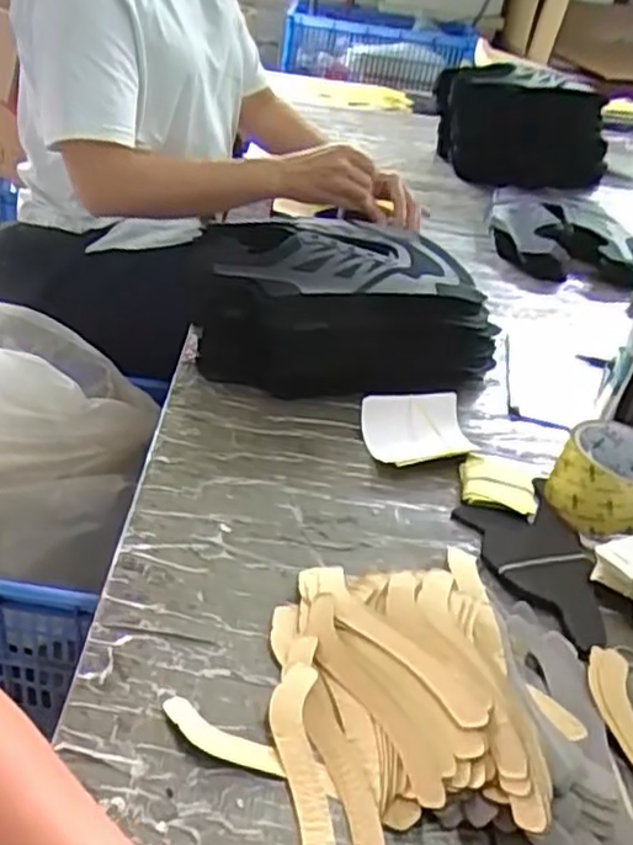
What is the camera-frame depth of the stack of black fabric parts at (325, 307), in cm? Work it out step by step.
Opposite edges: (192, 311), (486, 299)
Real span across the line of sight ≈ 30.8 cm
Span in pixels = √((486 - 192)² + (311 - 299)²) = 294 px
Focal length ≈ 780 px
Depth = focal length × real span / span in pixels = 780 × 30.8 / 294 = 81.7 cm
